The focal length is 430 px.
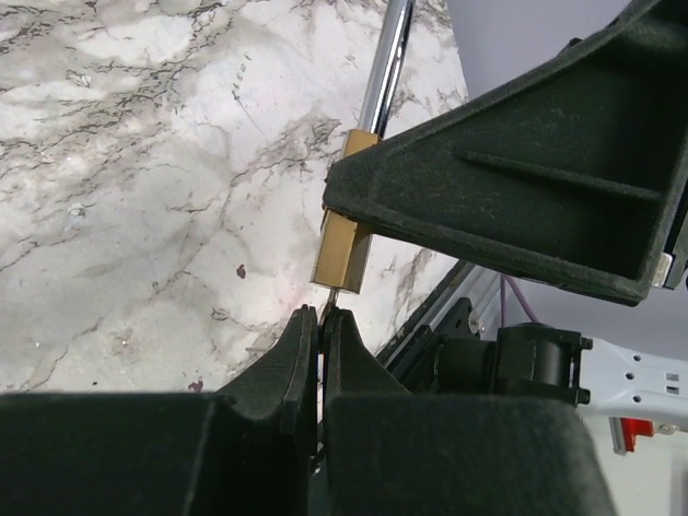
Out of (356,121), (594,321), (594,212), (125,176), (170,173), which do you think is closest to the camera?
(594,212)

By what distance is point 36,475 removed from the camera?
0.102 ft

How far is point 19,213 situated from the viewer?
20.0 cm

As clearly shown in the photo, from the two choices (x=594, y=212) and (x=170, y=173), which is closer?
(x=594, y=212)

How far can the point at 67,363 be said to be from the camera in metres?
0.21

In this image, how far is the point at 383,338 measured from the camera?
1.354ft

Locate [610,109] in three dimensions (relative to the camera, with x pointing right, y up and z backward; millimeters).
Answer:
(68, 38, -108)

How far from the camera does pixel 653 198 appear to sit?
0.316ft

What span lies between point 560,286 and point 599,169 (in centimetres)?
3.1

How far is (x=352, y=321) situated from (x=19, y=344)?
16.9 cm

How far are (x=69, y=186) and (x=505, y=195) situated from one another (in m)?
0.21

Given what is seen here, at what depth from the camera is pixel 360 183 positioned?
113mm

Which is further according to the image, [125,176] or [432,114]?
[432,114]

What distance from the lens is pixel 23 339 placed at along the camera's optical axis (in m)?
0.20

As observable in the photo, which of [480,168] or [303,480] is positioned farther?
[480,168]

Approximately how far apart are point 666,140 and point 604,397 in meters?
0.32

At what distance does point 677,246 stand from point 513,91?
0.06 m

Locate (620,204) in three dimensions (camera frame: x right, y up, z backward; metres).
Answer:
(0.067, 0.013, -0.103)

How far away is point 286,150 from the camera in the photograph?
33.0cm

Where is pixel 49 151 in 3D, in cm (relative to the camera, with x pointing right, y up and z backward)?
(-14.6, 5.3, -21.2)

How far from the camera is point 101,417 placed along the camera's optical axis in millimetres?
34

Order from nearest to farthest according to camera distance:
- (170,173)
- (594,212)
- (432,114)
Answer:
1. (594,212)
2. (170,173)
3. (432,114)

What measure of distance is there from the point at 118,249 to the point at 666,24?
244mm
